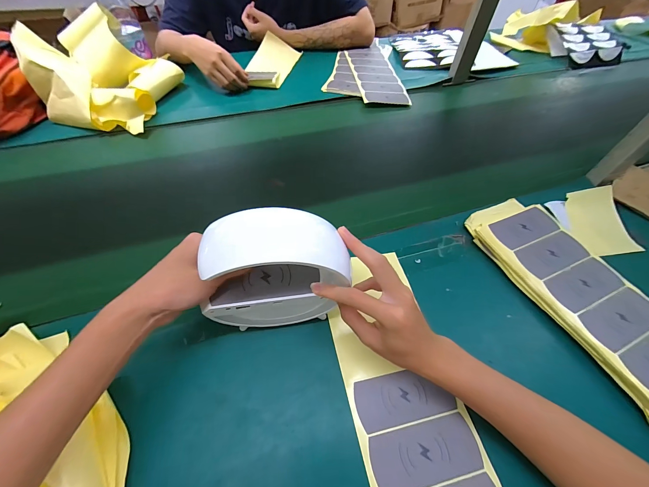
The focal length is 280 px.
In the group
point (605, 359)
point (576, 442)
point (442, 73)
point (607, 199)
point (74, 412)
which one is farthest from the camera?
point (442, 73)

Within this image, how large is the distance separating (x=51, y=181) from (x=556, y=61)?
4.261 ft

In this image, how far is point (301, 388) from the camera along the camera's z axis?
30.4 centimetres

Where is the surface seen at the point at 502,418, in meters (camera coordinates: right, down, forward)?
(0.164, 0.161, 0.256)

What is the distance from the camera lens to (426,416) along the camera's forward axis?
0.291 meters

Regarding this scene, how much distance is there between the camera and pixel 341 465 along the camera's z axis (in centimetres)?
26.6

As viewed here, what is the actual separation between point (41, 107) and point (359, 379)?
799 mm

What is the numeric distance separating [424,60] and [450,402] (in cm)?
86.8

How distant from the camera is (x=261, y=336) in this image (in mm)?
331

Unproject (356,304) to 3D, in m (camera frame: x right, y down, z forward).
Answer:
(0.029, 0.055, 0.255)

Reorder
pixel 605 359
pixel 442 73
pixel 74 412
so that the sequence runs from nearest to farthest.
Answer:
1. pixel 74 412
2. pixel 605 359
3. pixel 442 73

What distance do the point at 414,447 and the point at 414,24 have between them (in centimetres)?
287.2

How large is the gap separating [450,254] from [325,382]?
253mm

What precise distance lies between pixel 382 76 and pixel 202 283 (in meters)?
0.742

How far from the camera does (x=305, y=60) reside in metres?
0.791

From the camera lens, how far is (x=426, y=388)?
1.002ft

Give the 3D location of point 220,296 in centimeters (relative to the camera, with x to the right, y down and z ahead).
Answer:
(-9.9, 5.1, 26.7)

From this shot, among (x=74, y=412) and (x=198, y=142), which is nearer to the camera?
(x=74, y=412)

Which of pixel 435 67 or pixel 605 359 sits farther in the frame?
pixel 435 67

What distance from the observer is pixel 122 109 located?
0.559 m

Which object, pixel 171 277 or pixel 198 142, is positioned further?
pixel 198 142

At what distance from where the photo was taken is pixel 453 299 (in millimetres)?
374

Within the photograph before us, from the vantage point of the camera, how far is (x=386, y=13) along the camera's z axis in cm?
217.4
